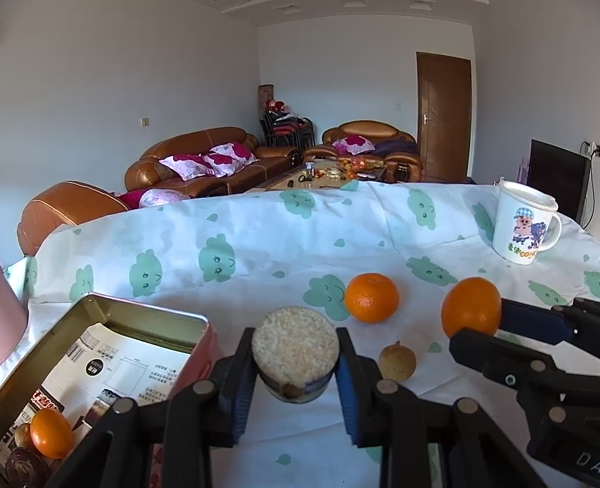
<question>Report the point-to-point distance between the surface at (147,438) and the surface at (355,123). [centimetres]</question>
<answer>411.0</answer>
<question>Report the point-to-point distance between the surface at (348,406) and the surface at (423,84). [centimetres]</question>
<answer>448.8</answer>
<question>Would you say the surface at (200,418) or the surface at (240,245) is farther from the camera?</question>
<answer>surface at (240,245)</answer>
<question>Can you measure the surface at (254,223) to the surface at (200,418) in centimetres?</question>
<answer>27.5</answer>
